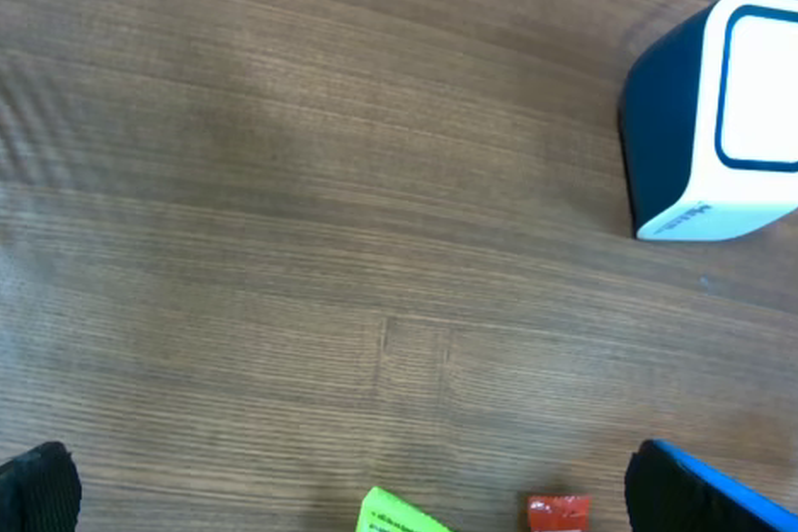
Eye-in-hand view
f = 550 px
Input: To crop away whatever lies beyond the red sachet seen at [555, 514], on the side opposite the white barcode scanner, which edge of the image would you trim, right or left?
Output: left
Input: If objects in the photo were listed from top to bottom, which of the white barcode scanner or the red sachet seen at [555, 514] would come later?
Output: the red sachet
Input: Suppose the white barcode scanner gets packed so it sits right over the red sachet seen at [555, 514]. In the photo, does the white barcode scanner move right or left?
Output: left
